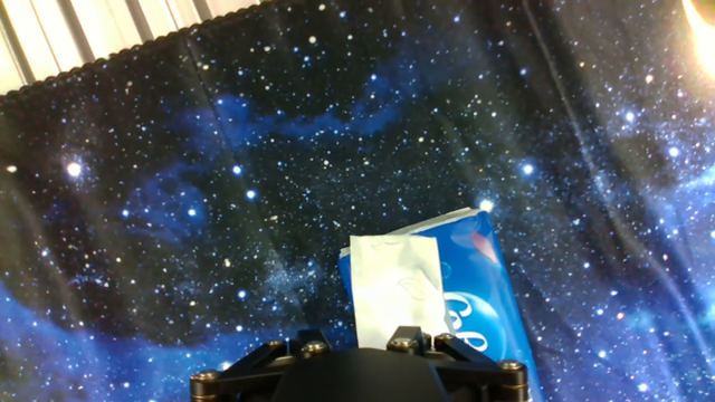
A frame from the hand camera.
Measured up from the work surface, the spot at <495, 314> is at 48 mm.
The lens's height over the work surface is 335 mm.
